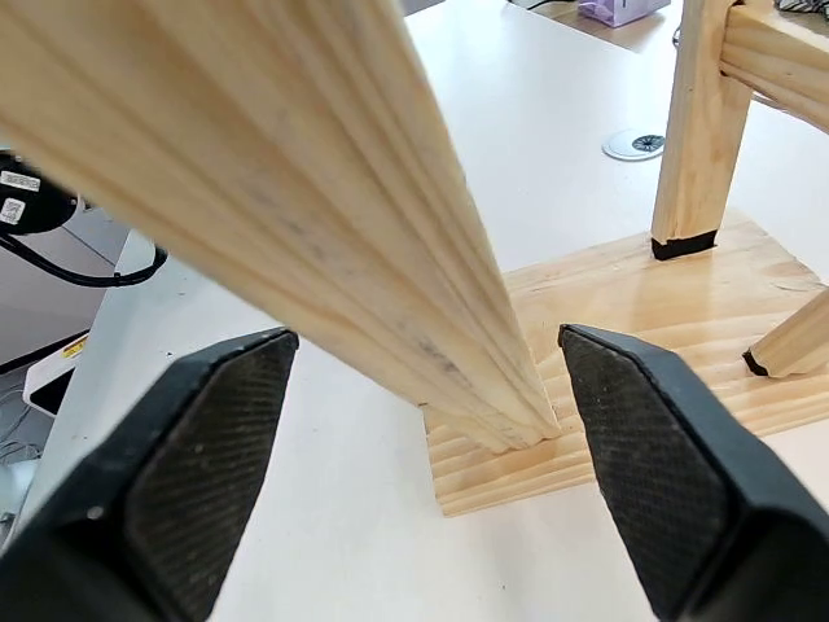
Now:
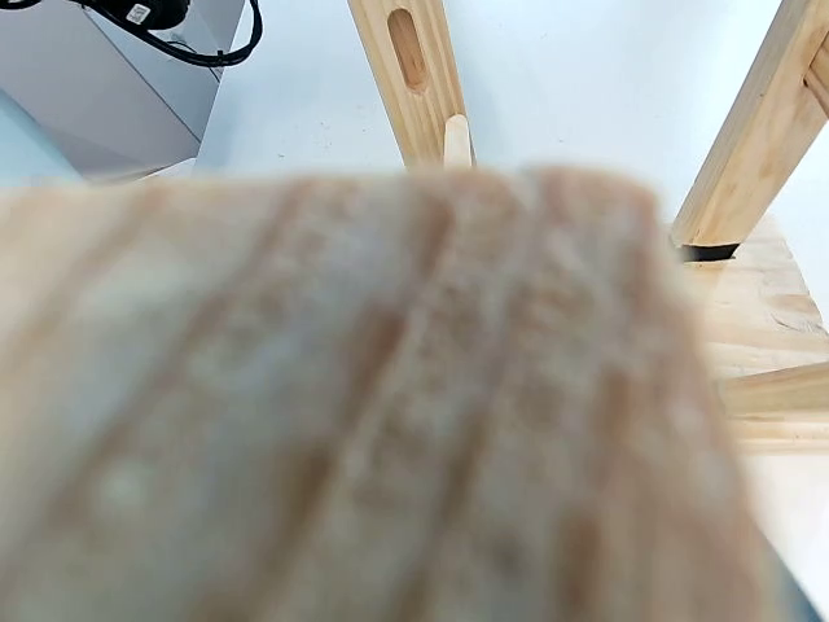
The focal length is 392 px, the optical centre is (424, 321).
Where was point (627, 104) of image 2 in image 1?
[498, 206]
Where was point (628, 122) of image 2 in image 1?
[501, 221]
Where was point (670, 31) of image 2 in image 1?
[526, 141]
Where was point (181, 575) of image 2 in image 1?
out of view
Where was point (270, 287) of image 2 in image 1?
out of view
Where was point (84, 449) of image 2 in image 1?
out of view
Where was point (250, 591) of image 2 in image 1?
out of view
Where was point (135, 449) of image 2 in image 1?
out of view
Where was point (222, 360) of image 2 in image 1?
out of view
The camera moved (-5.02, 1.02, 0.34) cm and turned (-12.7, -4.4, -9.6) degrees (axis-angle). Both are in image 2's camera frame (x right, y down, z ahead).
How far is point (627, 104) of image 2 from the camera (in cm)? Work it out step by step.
In image 1: (498, 206)
Lens distortion: small
With the camera's turn undone = (498, 206) rotated by (12.7, 4.4, 9.6) degrees = (567, 119)
Disparity in x = 567 - 627 = -60 px
Pixels from centre = 567 - 424 = 143 px
Depth = (focal length * move right - pixels from centre * move ahead) / disparity = (392 * (-5.02) - 143 * 0.34) / (-60) = (-1967.84 - 48.62) / (-60) = -2016.46 / (-60) = 33.6 cm
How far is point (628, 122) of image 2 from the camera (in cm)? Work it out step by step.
In image 1: (501, 221)
Lens distortion: small
With the camera's turn undone = (501, 221) rotated by (12.7, 4.4, 9.6) degrees = (566, 137)
Disparity in x = 566 - 628 = -62 px
Pixels from centre = 566 - 424 = 142 px
Depth = (focal length * move right - pixels from centre * move ahead) / disparity = (392 * (-5.02) - 142 * 0.34) / (-62) = (-1967.84 - 48.28) / (-62) = -2016.12 / (-62) = 32.5 cm
